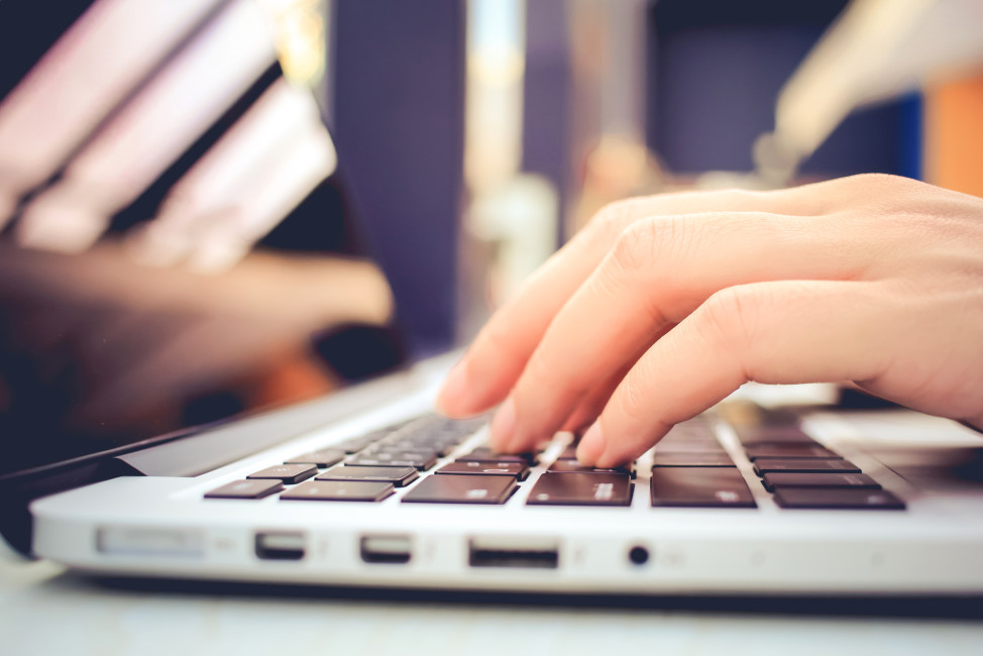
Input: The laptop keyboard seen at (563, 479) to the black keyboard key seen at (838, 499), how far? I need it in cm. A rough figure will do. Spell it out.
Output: Four centimetres.
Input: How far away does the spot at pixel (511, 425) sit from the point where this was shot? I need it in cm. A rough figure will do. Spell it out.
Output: Sixteen centimetres.
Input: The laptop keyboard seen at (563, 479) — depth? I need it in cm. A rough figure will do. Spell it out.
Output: Thirteen centimetres.
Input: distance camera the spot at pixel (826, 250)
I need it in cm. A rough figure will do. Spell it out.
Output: Fourteen centimetres.
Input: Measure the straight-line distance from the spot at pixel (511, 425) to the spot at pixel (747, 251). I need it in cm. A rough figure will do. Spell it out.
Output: Five centimetres.
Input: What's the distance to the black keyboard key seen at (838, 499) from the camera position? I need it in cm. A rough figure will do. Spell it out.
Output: Eleven centimetres.
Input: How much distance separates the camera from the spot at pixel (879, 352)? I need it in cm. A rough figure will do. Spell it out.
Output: Thirteen centimetres.
